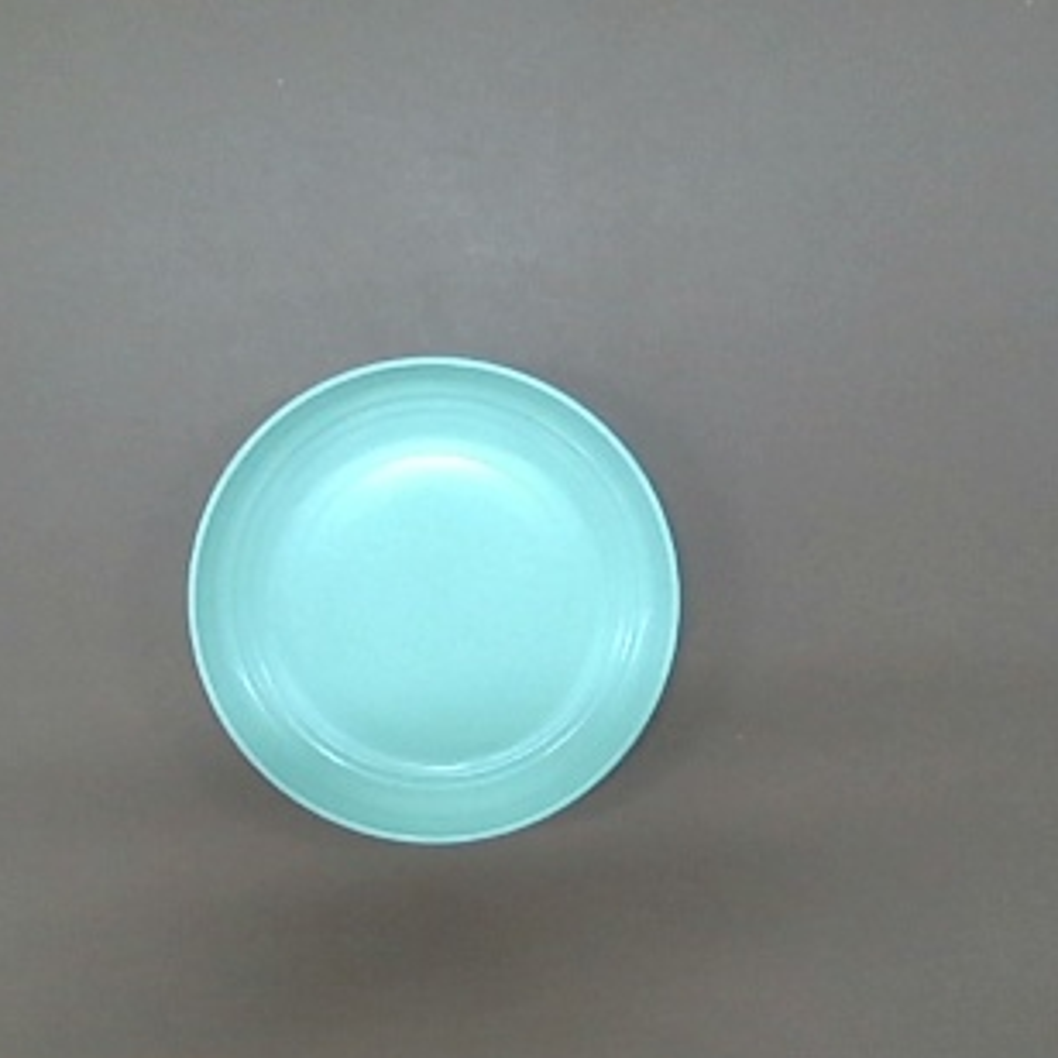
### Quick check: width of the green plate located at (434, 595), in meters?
Around 0.197 m.

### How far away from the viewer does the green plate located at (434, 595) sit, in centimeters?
Around 55.3 cm.

